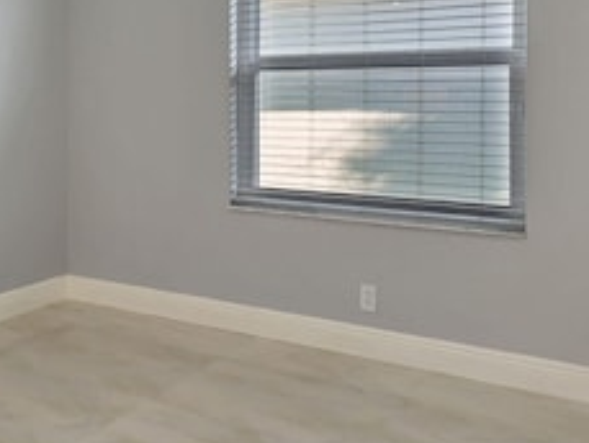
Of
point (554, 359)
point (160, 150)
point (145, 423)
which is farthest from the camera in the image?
point (160, 150)

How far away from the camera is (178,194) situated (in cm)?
399

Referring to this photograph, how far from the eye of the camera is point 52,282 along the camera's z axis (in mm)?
4219

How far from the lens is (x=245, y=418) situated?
289 cm

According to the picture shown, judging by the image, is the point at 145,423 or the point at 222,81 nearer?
the point at 145,423

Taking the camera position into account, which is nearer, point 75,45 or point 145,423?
point 145,423

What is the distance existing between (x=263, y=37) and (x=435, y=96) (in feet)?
3.03

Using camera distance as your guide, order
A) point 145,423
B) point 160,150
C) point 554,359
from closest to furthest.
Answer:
point 145,423 → point 554,359 → point 160,150

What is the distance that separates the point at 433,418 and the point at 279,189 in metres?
1.35

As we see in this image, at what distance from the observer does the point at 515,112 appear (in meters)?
3.31

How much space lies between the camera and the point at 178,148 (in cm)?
397

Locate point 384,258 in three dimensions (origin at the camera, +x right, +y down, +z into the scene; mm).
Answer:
(381, 159, 3570)

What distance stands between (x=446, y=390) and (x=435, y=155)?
3.30 feet

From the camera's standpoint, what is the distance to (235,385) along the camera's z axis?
321 centimetres

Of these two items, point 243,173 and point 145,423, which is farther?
point 243,173

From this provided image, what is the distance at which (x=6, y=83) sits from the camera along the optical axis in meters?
3.77

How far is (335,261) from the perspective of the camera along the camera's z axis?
3673mm

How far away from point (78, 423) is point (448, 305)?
168cm

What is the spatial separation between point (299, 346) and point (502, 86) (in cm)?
151

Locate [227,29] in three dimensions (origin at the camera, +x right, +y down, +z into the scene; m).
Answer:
(-0.36, -1.00, 3.78)

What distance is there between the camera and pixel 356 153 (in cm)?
365

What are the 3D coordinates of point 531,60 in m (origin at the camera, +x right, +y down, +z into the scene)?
(0.94, -0.67, 3.24)

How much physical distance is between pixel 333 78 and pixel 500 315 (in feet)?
4.26
